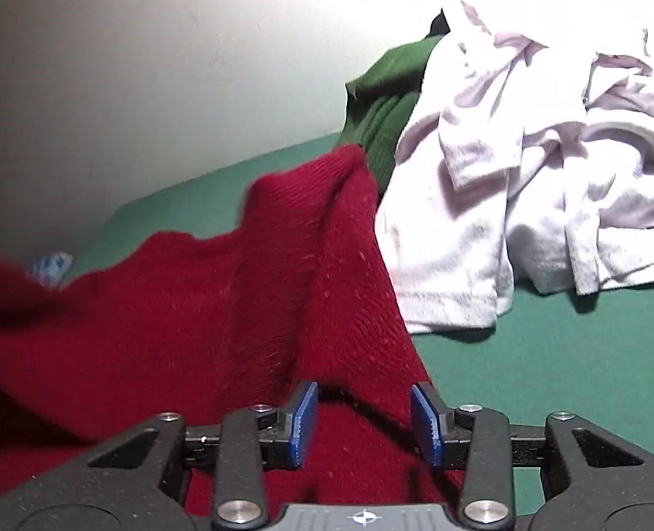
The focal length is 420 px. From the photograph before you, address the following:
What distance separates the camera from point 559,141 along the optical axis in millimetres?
219

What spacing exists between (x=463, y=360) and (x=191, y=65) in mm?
521

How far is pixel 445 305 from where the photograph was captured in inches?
9.16

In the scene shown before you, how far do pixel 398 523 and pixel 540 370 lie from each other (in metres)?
0.173

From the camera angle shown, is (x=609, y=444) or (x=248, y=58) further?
(x=248, y=58)

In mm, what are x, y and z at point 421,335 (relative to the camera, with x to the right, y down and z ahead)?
(56, 42, 241)

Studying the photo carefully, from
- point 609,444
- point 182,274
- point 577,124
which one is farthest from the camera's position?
point 182,274

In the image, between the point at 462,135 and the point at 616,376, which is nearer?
the point at 616,376

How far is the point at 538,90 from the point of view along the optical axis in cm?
22.5

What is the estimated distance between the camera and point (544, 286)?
0.736ft

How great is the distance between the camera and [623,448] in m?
0.063

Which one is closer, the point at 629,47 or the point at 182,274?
the point at 629,47

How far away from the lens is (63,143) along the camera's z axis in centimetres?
61.1

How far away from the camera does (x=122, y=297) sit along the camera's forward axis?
0.376 metres

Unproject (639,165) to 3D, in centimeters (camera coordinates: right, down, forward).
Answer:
(20.7, -7.0, 21.7)

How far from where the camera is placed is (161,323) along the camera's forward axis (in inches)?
12.98

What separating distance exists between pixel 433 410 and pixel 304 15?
508 mm

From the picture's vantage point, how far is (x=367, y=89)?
0.354 meters

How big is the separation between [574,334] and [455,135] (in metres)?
0.134

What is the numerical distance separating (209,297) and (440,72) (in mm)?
256

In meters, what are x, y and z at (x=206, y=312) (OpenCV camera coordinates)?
(-0.098, 0.037, 0.328)

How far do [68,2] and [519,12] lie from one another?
61.2cm

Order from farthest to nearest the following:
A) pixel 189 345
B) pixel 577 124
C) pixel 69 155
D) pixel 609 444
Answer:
pixel 69 155 → pixel 189 345 → pixel 577 124 → pixel 609 444
